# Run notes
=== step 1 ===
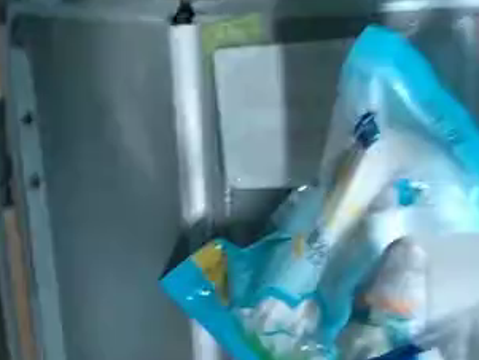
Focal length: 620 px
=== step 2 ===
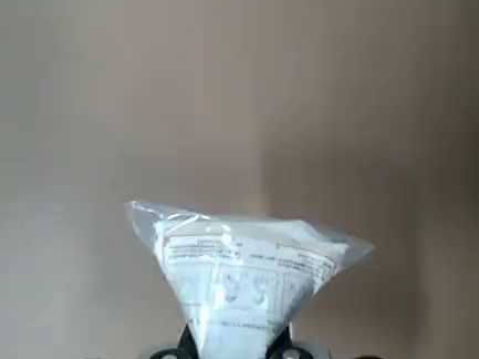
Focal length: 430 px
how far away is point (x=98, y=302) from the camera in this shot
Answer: 22.6 centimetres
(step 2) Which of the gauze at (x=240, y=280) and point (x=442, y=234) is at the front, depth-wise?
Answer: the gauze at (x=240, y=280)
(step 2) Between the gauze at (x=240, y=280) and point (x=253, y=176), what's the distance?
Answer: 9.1 centimetres
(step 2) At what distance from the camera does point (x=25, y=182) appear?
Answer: 22.5 centimetres
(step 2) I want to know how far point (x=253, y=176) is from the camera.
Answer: 20.9 centimetres
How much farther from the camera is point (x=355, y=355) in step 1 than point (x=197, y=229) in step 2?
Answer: 13.9 centimetres
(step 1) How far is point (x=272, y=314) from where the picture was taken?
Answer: 25.5 centimetres
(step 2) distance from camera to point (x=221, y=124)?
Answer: 20.8 centimetres
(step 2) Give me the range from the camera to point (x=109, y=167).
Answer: 21.8 centimetres
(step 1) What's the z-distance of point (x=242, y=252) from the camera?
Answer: 27.4 centimetres
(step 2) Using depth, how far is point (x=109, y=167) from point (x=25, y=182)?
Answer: 4.5 centimetres
